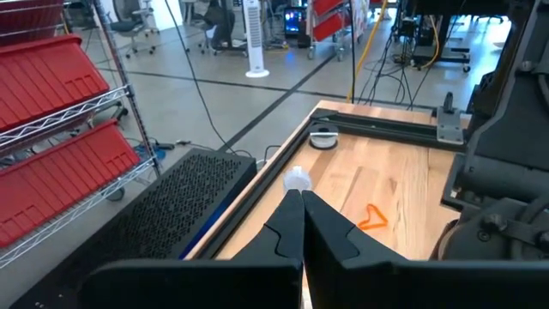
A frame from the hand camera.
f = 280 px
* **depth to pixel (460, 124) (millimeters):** 654
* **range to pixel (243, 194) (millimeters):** 503
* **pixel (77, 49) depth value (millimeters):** 988
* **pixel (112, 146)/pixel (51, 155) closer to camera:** pixel (51, 155)
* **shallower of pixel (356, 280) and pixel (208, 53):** pixel (356, 280)
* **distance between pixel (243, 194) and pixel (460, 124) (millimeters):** 538
